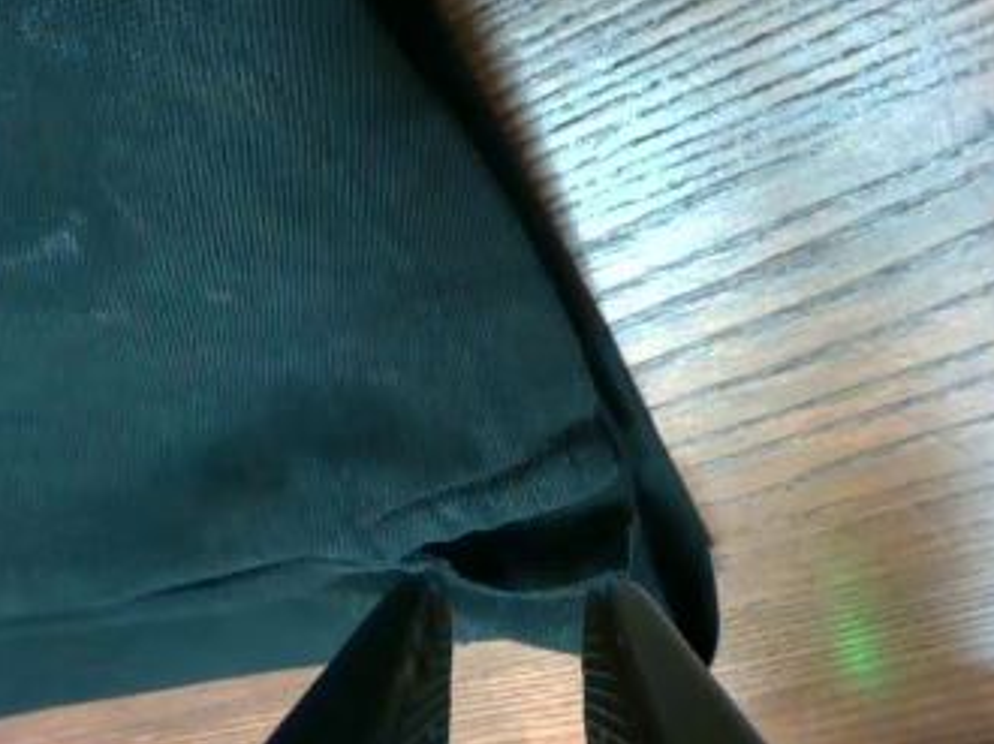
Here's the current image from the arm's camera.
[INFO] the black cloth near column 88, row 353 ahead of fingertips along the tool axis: 60mm
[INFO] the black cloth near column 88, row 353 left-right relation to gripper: left
